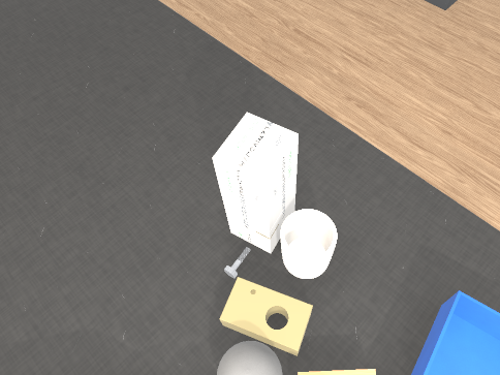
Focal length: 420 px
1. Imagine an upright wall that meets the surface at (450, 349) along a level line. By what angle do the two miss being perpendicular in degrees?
0 deg
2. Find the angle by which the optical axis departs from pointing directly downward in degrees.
30 deg
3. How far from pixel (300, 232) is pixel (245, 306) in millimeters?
99 mm
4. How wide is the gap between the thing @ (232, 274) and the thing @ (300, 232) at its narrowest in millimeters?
34 mm
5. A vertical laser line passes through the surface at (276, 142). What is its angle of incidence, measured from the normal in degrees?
0 deg
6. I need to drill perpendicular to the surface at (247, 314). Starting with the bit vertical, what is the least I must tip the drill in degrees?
0 deg
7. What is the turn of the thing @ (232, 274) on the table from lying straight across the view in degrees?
54 deg
